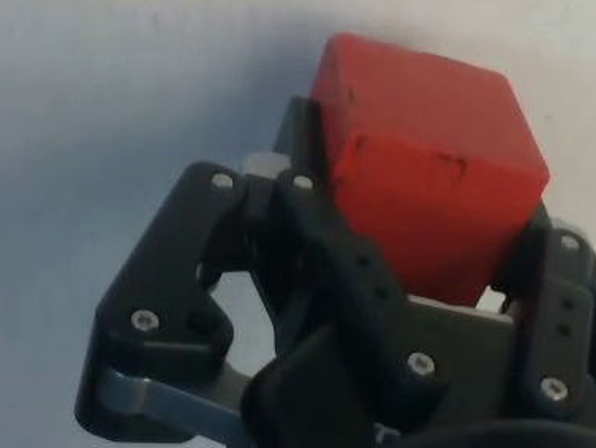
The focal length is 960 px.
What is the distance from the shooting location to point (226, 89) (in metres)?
0.301

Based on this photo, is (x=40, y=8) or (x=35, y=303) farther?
(x=35, y=303)

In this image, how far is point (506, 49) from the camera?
300 mm

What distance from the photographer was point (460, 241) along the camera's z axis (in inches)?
7.95

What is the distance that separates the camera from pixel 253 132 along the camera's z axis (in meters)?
0.310

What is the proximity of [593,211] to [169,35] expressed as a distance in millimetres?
157

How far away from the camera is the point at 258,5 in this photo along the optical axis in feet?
0.939

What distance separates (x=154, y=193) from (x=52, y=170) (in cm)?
3.3

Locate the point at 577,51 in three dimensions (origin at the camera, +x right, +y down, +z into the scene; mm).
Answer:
(85, -52, 302)

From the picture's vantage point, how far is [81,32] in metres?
0.287

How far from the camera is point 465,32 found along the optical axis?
296mm

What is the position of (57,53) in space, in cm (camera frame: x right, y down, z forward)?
(-7.1, -5.0, 29.0)

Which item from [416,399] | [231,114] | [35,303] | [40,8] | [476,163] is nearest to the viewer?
[416,399]

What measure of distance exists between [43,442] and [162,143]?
0.151 meters

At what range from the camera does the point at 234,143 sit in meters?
0.312

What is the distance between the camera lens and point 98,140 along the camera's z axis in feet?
1.010

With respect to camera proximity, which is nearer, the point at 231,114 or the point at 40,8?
the point at 40,8

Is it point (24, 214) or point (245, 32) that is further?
point (24, 214)

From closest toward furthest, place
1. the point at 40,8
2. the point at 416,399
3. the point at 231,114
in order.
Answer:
1. the point at 416,399
2. the point at 40,8
3. the point at 231,114

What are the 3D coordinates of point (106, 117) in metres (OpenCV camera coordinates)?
(-0.060, -0.033, 0.304)

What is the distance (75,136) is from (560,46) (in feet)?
0.501

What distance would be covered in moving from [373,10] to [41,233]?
133mm

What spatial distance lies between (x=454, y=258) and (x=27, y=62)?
0.154 metres
